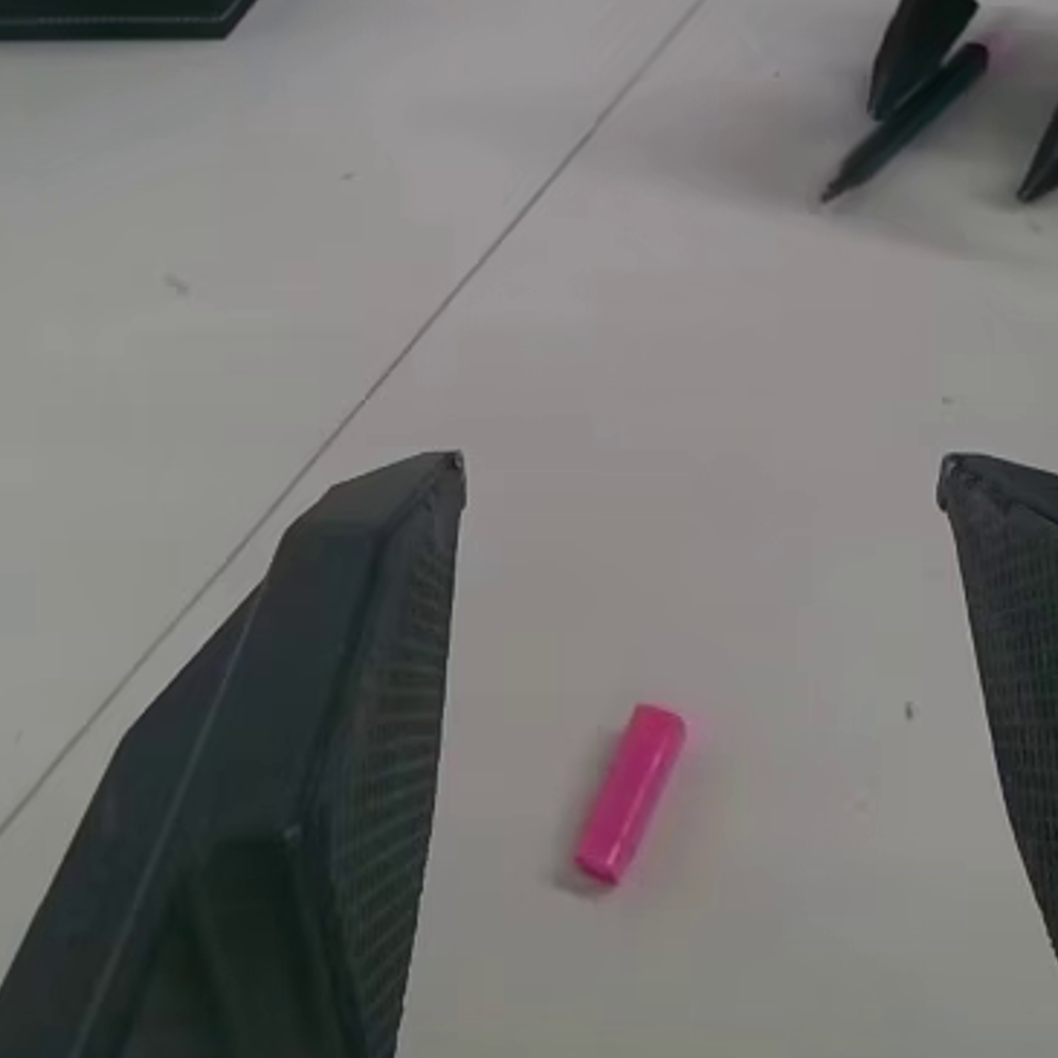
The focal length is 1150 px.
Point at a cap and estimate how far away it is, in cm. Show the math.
Location: (627, 789)
Edges: (590, 878), (664, 708)
Span in the image = √((664 − 590)² + (878 − 708)²) = 185 px
Actual span ≈ 3.4 cm
Depth = focal length × actual span / span in the image = 1150 × 3.4 / 185 = 21.1 cm
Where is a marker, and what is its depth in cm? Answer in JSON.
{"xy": [911, 126], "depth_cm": 35.7}
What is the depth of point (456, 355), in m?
0.31
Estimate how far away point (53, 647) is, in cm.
25.2
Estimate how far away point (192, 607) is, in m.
0.26
